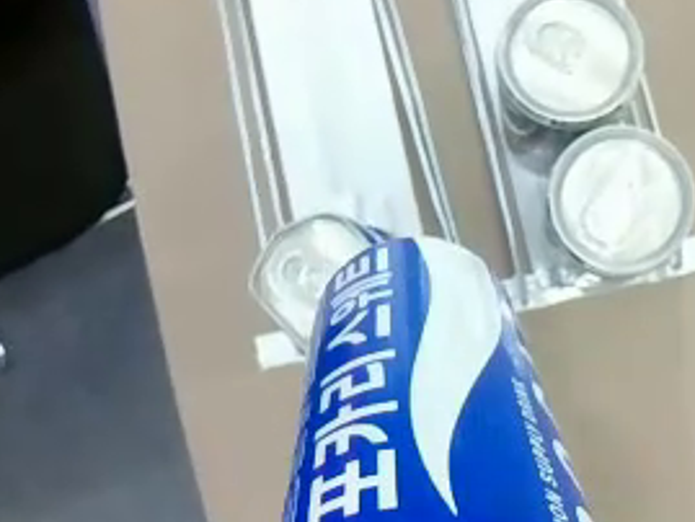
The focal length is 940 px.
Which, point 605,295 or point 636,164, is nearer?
point 636,164

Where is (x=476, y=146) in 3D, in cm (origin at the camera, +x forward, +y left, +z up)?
(48.7, -6.7, 6.1)

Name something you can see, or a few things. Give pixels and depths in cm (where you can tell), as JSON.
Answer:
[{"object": "dispenser", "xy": [355, 1], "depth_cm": 50.4}, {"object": "blue-and-white can", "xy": [419, 440]}]

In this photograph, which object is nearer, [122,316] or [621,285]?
[621,285]

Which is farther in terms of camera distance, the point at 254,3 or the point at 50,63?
the point at 50,63

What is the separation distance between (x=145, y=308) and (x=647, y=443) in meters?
1.143

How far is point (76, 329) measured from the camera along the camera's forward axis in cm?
152.1

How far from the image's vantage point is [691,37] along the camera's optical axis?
47.3 centimetres

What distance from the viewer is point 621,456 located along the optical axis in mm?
466

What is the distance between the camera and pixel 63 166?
42.85 inches

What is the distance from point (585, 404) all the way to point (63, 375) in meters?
1.212

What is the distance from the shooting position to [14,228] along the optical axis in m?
1.093

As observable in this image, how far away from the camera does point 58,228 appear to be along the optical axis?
108.9cm

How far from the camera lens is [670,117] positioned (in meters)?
0.473

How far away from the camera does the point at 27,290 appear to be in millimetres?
1545

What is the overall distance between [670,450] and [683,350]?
5.3 centimetres

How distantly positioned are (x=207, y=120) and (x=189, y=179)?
3.5cm

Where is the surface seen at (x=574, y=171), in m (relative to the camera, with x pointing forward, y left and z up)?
(0.335, -0.083, 0.033)
